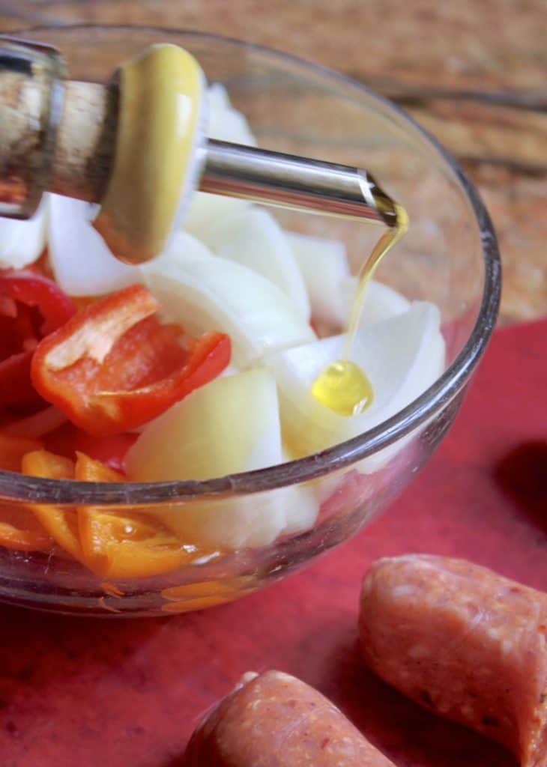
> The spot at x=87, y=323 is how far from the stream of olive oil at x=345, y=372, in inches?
About 2 in.
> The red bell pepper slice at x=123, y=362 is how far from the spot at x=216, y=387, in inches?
About 1 in.
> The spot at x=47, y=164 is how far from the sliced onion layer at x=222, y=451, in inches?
About 3 in.
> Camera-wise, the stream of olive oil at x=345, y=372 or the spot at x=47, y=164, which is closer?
The spot at x=47, y=164.
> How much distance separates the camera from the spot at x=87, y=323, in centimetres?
About 30 cm.
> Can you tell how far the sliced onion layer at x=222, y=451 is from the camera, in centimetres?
About 29 cm.
